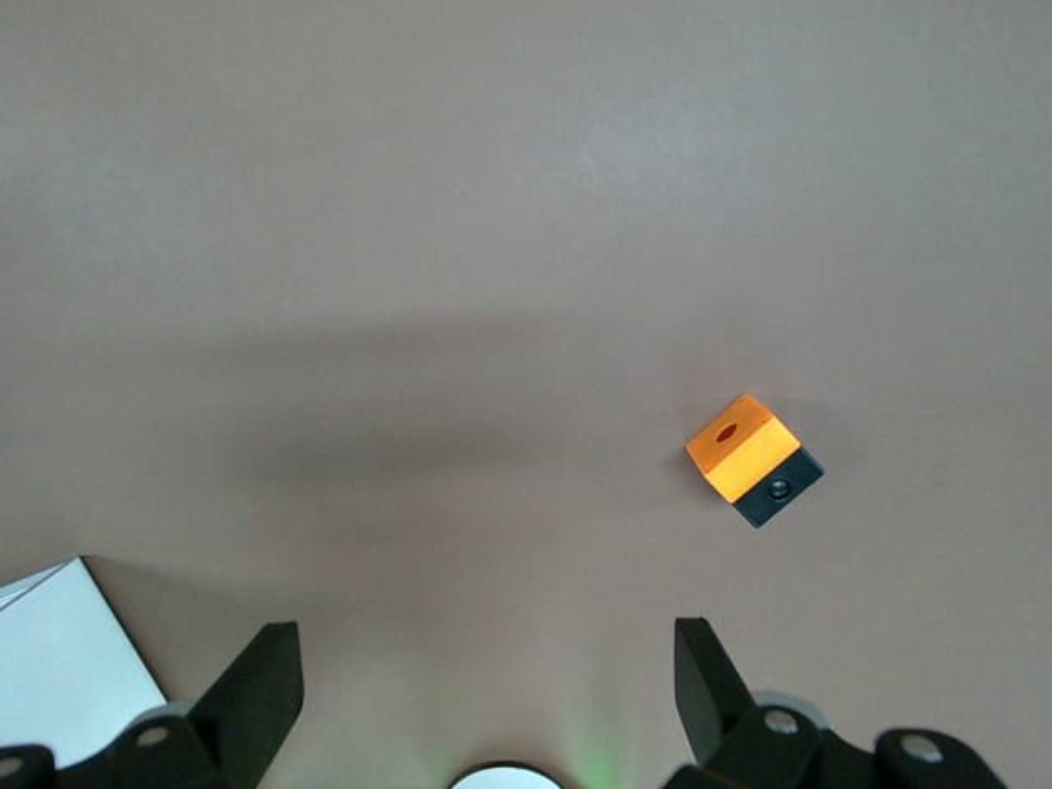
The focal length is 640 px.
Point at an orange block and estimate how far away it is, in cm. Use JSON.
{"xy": [743, 442], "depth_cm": 48.6}
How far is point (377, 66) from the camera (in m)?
0.49
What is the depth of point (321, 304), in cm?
54.0
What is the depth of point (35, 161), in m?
0.51
